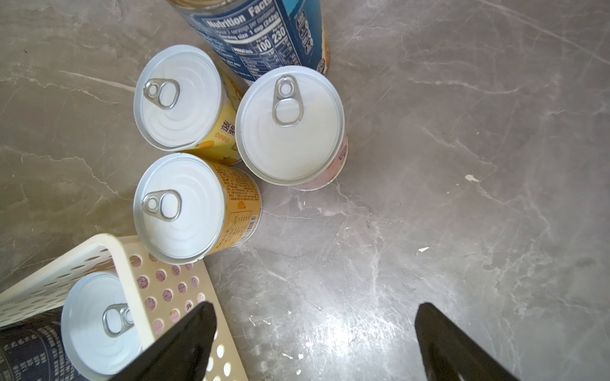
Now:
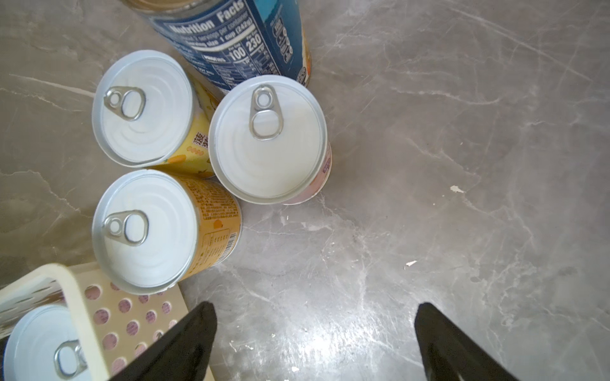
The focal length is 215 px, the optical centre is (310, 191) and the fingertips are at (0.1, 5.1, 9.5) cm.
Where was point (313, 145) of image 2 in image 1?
[330, 132]
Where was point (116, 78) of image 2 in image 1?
[153, 71]
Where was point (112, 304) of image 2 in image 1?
[151, 272]
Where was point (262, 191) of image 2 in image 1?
[282, 174]
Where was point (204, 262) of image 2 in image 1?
[229, 239]
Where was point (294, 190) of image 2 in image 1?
[312, 173]
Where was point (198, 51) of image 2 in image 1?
[228, 44]
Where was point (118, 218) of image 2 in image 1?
[155, 196]
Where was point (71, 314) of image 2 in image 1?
[119, 277]
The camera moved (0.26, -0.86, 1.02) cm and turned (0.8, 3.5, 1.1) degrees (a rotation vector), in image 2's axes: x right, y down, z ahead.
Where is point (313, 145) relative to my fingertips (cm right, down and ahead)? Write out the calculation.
In image 1: (330, 132)
Lens distortion: small, but non-square pixels can throw off triangulation
Estimated depth ≈ 13.2 cm
Right of the camera ≈ 0.2 cm
Down from the camera ≈ -2.6 cm
From the fingertips = (right, down, depth) - fingertips = (0.2, -2.6, 13.2) - (0.1, 5.1, 9.5) = (0.1, -7.7, 3.7) cm
Between the fingers? no
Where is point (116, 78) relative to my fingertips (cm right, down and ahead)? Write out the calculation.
In image 1: (153, 71)
Lens distortion: small
Without the rotation = (153, 71) rotated by (-0.8, -3.5, -1.1) degrees = (131, 72)
Parallax in x = 131 - 116 = 15 px
Pixels from centre = 131 - 310 = -179 px
Depth = (focal length × move right - pixels from centre × move ahead) / parallax = (215 × 0.26 - (-179) × 1.02) / 15 = (55.9 - (-182.58)) / 15 = 238.48 / 15 = 15.9 cm
Right of the camera ≈ -14.4 cm
Down from the camera ≈ -7.8 cm
From the fingertips = (right, down, depth) - fingertips = (-14.4, -7.8, 15.9) - (0.1, 5.1, 9.5) = (-14.5, -12.9, 6.4) cm
Between the fingers? no
